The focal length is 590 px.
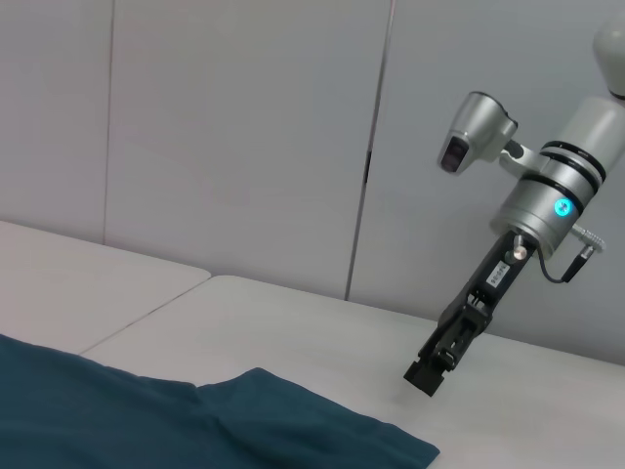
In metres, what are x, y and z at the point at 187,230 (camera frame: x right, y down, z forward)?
(-0.171, -0.012, 0.860)

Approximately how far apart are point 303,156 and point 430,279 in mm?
231

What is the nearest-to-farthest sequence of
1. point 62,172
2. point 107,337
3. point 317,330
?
point 107,337 < point 317,330 < point 62,172

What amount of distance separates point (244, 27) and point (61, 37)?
278 millimetres

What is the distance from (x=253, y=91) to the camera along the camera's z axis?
78.4cm

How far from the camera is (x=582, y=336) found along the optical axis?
2.397ft

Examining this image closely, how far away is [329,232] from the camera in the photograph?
2.613 ft

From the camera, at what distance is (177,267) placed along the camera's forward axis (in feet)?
2.785

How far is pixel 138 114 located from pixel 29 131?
18.5 cm

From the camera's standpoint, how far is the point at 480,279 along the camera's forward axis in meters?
0.472

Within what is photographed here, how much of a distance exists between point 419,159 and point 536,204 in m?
0.265

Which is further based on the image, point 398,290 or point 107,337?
point 398,290

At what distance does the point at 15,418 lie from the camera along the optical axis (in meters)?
0.452

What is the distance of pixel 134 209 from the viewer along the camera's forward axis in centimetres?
87.9

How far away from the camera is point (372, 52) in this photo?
72.8cm

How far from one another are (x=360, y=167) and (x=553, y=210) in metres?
0.315

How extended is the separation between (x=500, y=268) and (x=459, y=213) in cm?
27.7

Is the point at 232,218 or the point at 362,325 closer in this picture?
the point at 362,325

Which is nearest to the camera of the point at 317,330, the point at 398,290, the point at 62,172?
the point at 317,330

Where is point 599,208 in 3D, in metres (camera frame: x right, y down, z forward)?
(0.339, -0.034, 0.696)

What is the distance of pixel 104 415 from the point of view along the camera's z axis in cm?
46.8

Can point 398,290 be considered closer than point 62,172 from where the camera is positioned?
Yes

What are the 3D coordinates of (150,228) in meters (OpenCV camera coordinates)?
(-0.229, -0.015, 0.878)
